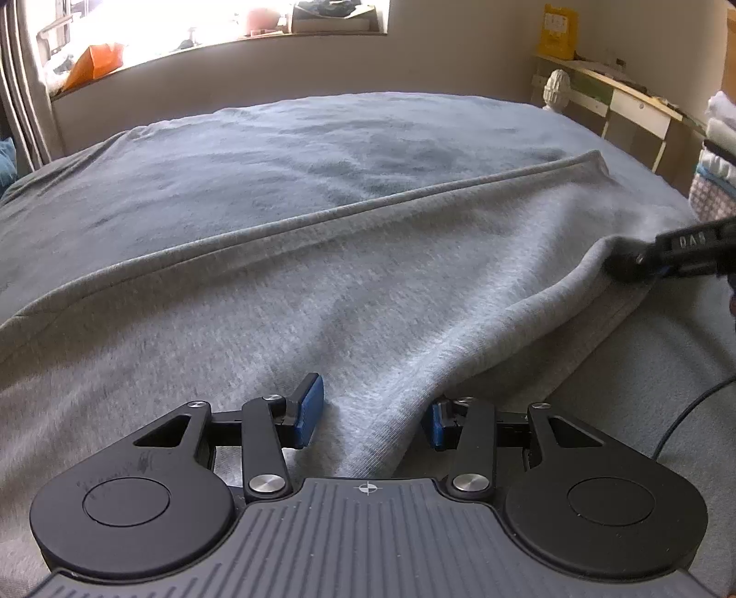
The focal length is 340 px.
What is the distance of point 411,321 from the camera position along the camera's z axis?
0.652 ft

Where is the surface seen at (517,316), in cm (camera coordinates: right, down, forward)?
(7.4, 0.7, 16.2)

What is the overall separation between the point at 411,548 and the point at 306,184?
13.08 inches

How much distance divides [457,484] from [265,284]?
16.6 cm

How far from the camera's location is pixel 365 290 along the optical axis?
0.209 meters

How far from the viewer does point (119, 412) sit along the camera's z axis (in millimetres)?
138

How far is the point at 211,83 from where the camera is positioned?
100.6cm

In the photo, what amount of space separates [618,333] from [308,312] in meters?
0.226

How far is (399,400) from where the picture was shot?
0.139 meters

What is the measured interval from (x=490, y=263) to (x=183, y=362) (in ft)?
0.716

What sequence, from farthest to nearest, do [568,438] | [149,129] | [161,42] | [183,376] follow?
[161,42]
[149,129]
[183,376]
[568,438]

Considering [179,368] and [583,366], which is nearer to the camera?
[179,368]

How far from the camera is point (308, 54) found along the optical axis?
1.056 meters

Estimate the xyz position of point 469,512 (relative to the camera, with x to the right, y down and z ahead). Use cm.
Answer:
(1.9, 3.9, 5.5)

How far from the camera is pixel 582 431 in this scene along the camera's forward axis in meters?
0.077

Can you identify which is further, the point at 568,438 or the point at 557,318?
the point at 557,318

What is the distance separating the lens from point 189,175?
0.355 m
